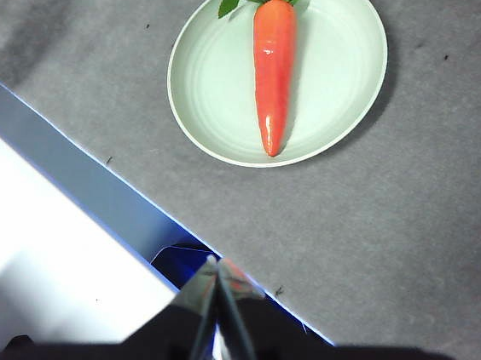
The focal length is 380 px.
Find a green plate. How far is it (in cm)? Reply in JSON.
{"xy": [322, 87], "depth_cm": 35.2}
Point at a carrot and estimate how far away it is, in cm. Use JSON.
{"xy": [273, 73], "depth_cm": 33.5}
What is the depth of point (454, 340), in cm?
28.4
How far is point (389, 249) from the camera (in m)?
0.310
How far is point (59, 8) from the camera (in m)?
0.470
